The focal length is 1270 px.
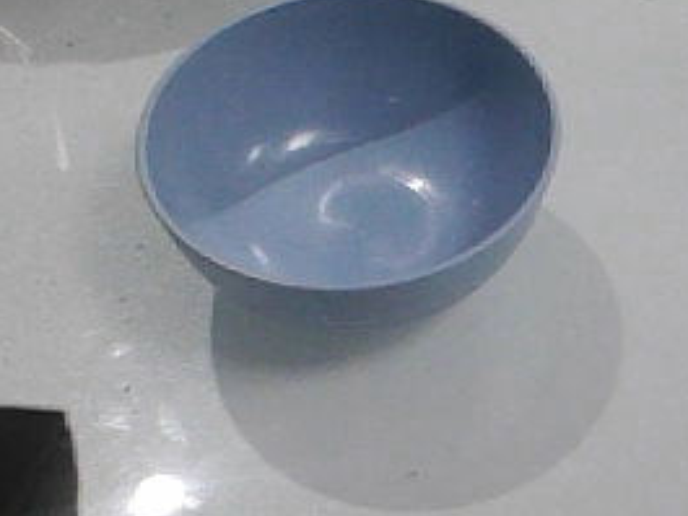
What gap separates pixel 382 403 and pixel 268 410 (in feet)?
0.119

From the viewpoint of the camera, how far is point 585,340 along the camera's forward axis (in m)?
0.415

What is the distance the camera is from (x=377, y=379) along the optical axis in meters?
0.413

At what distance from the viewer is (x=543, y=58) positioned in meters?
0.502

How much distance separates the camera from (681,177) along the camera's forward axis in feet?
1.495

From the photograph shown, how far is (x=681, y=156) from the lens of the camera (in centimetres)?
46.2

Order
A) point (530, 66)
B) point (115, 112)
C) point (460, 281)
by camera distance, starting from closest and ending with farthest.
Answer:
point (460, 281), point (530, 66), point (115, 112)

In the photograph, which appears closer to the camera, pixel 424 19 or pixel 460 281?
pixel 460 281

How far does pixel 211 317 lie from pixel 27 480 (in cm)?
33.3

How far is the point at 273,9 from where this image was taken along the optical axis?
44.4 centimetres

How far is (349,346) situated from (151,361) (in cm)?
6.5

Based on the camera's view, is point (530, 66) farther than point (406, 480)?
Yes

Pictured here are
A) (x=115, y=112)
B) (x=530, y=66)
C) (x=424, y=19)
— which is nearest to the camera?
(x=530, y=66)

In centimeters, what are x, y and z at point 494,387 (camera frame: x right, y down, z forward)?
(4.8, 4.2, 40.7)

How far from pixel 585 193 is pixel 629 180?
1.7 cm

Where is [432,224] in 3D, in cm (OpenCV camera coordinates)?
(3.1, -1.2, 44.2)

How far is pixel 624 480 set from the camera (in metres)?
0.382

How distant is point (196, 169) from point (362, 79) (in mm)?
71

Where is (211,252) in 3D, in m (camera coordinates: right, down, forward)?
(-0.039, -0.002, 0.378)

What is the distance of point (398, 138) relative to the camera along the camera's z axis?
46.2 cm

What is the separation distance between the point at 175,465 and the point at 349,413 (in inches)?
2.19

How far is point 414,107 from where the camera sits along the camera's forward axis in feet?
1.514

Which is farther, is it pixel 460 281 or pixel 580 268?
pixel 580 268
